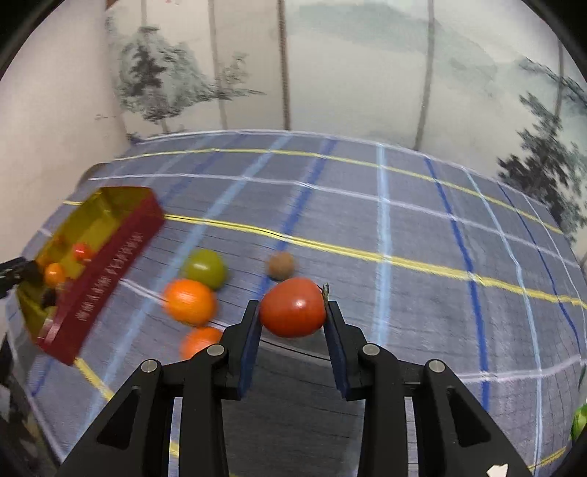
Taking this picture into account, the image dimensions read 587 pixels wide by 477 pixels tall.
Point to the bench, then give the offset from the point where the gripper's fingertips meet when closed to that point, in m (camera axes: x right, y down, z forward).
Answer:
[404,220], offset (0.137, -0.071, 0.122)

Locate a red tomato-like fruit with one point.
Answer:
(294,307)

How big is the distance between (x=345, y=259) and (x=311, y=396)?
129 millimetres

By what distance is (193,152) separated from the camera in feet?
1.441

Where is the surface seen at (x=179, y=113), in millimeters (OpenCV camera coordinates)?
(-688, -828, 1078)

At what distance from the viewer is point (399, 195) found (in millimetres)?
289

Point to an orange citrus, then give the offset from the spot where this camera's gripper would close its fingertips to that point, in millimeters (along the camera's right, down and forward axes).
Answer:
(189,301), offset (-74, 1, 18)

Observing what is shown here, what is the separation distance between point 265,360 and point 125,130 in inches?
80.21

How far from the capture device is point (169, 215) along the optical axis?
0.278 metres

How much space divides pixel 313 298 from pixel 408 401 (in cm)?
11.4

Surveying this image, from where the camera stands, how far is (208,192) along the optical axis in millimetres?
309

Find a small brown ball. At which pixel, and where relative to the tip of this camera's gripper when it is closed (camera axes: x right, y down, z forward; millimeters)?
(281, 266), offset (-10, -22, 57)

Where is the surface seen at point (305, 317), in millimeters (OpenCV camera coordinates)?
(6, 32, 101)

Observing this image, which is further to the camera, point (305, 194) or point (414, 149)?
point (414, 149)

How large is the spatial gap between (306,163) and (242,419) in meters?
0.357

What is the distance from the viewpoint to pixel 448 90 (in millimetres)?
458

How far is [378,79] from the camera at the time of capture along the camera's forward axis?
1.800ft

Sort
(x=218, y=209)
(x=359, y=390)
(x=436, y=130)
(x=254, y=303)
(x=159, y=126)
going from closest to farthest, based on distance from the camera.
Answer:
(x=359, y=390)
(x=254, y=303)
(x=218, y=209)
(x=436, y=130)
(x=159, y=126)

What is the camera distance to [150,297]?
0.618ft

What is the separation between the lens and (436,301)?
0.568 ft

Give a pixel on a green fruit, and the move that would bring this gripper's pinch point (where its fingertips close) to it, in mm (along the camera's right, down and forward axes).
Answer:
(204, 269), offset (-71, -20, 44)

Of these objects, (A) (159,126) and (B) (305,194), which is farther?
(A) (159,126)
